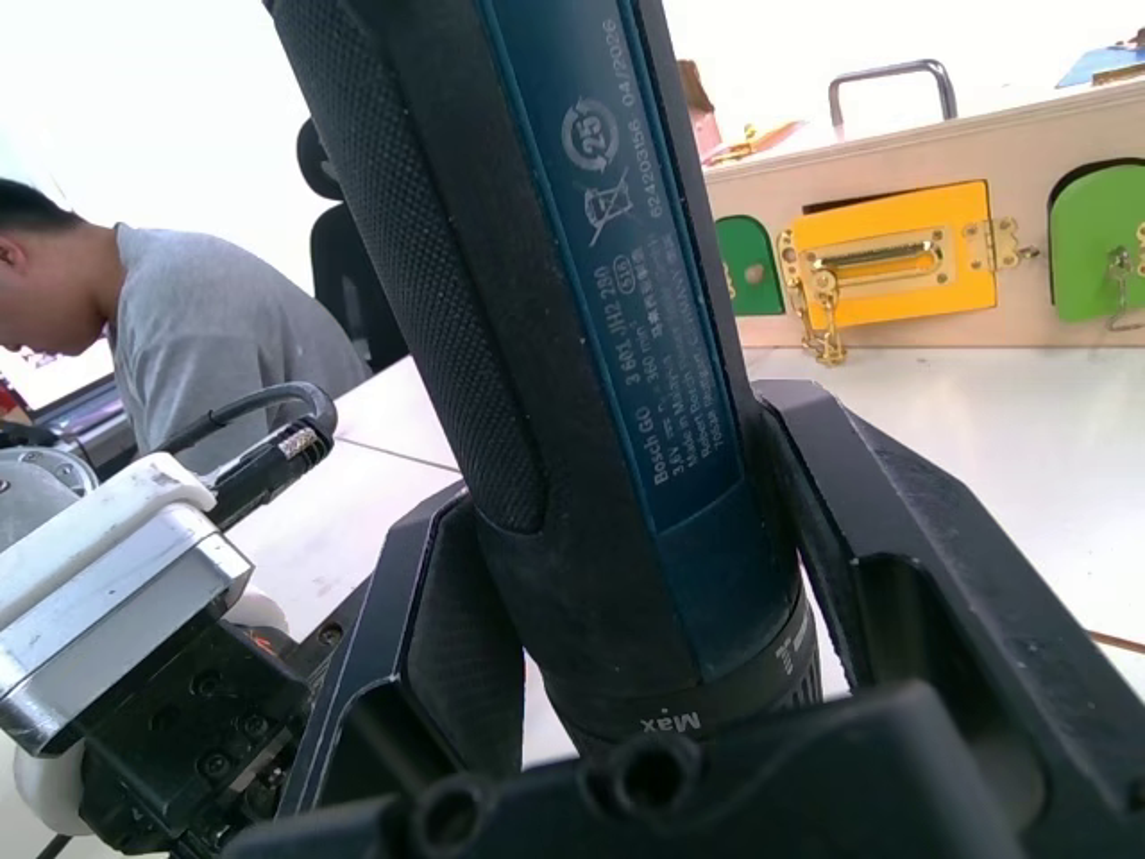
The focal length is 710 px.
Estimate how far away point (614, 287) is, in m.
0.061
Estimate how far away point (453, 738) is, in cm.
6.4
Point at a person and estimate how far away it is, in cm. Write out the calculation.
Location: (178, 340)
Endpoints: (137, 449), (198, 233)
Apparent size = sqrt((198 - 137)^2 + (449 - 233)^2) = 224 px
Real size ≈ 28.9 cm
Distance = focal length * real size / apparent size = 710 * 28.9 / 224 = 91.6 cm
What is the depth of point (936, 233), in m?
0.366
